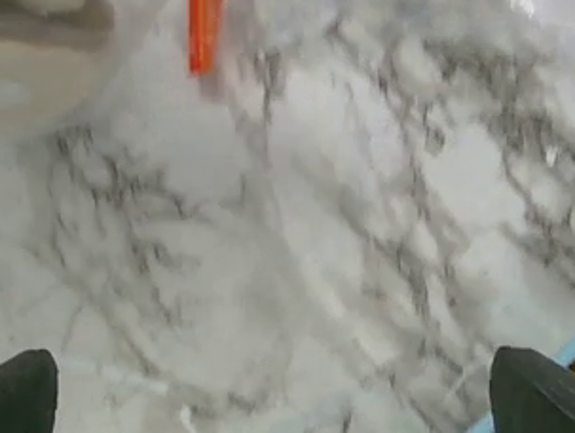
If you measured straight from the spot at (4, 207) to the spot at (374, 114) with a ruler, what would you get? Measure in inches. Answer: About 7.9 inches.
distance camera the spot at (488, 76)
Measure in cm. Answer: I'd estimate 39.2 centimetres.
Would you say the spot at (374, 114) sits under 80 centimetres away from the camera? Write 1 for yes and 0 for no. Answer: 1
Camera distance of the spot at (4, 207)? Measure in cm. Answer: 39.9 centimetres or so.
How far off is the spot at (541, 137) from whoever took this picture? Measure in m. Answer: 0.379 metres from the camera.
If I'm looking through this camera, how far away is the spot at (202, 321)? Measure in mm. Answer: Its depth is about 369 millimetres.
